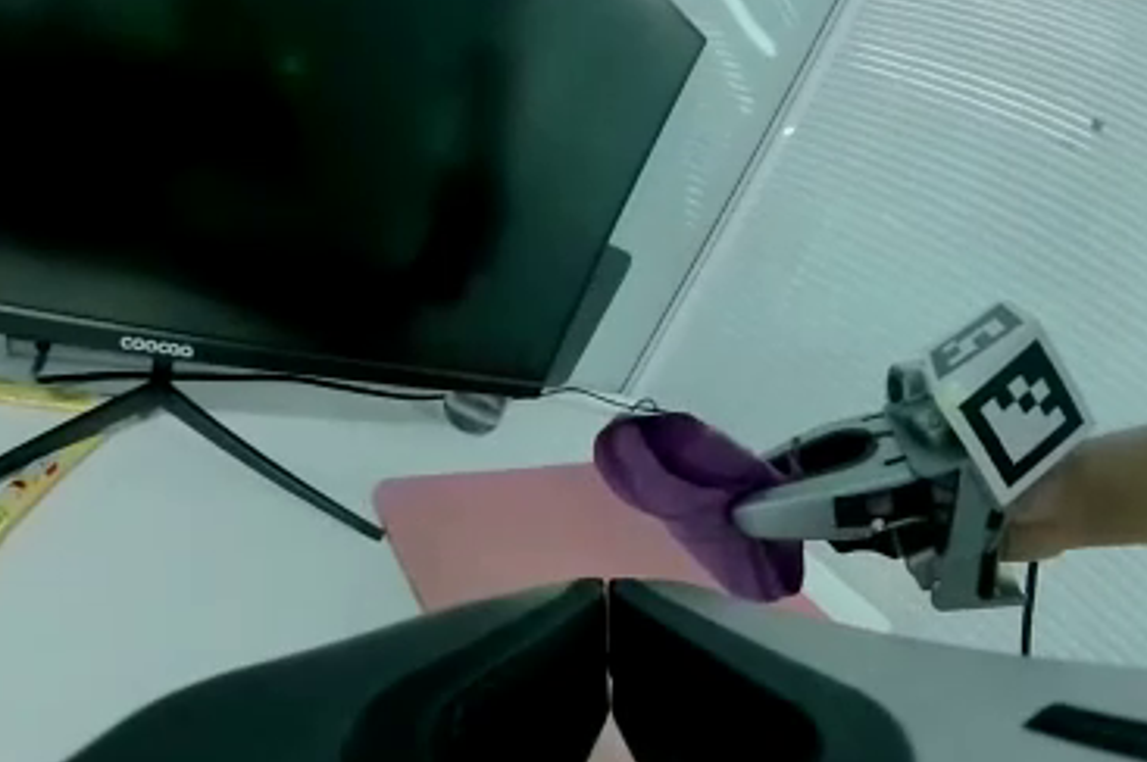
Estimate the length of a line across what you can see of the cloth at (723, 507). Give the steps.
True size ~ 14.7 cm
Edges: (620, 415), (802, 578)
Apparent size = sqrt((802 - 620)**2 + (578 - 415)**2) = 244 px
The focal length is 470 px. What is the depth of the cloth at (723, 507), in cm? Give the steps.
Depth = focal length * true size / apparent size = 470 * 14.7 / 244 = 28.3 cm
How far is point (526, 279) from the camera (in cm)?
37.7
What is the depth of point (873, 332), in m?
0.694
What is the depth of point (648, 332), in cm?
89.6
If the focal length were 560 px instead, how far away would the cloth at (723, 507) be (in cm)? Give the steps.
Depth = focal length * true size / apparent size = 560 * 14.7 / 244 = 33.7 cm
